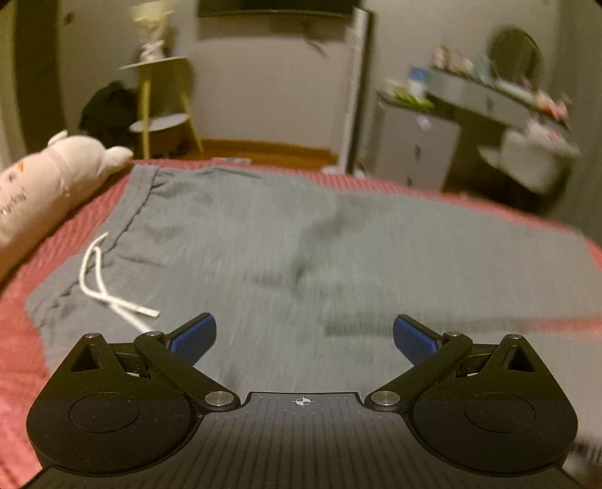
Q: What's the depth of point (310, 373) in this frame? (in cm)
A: Around 18.8 cm.
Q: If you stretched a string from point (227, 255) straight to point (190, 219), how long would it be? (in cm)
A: Roughly 9.3 cm.
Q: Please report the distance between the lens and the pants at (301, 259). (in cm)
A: Close to 27.1 cm.
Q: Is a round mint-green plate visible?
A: nope
